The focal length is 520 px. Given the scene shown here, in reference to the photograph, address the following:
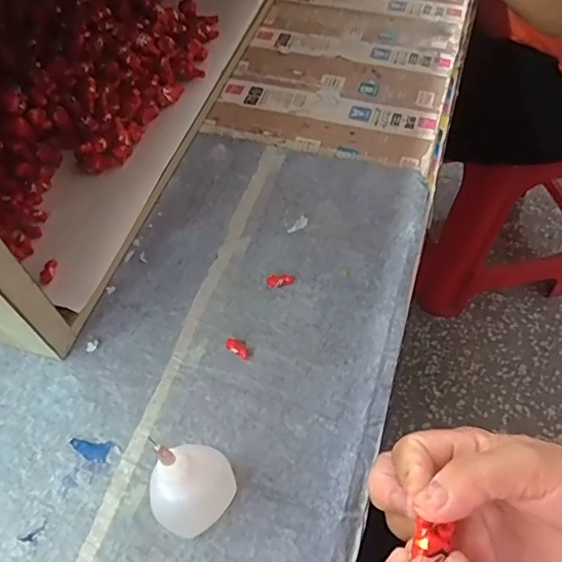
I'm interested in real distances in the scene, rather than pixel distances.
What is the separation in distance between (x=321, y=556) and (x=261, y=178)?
289 mm

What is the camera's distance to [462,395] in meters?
1.069

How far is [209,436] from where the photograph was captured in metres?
0.323

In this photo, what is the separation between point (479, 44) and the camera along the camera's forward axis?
2.236ft

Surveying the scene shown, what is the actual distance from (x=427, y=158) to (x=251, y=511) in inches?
12.62

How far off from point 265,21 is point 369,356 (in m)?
0.417

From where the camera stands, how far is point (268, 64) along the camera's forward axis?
532 mm

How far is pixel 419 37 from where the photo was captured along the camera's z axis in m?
0.552

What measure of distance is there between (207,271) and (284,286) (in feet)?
0.199

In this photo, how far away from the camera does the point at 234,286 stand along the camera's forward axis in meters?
0.384

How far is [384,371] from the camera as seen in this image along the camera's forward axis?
34.8cm

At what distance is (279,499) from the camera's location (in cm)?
30.1

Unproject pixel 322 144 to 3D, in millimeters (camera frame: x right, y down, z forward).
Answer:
(38, -123, 465)

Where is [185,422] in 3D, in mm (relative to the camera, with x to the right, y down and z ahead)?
(-61, 90, 328)

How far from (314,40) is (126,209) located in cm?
28.9

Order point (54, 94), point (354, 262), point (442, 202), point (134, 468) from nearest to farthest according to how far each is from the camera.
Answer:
point (134, 468), point (354, 262), point (54, 94), point (442, 202)

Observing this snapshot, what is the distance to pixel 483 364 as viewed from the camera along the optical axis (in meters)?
1.105

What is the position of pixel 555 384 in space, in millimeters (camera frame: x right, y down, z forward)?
(571, 214, 1074)

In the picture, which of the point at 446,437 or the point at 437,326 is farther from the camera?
the point at 437,326

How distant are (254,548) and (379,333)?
0.158 m

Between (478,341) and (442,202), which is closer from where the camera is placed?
(478,341)

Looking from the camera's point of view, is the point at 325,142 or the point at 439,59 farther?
the point at 439,59

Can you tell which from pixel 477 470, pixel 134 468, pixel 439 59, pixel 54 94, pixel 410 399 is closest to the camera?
pixel 477 470
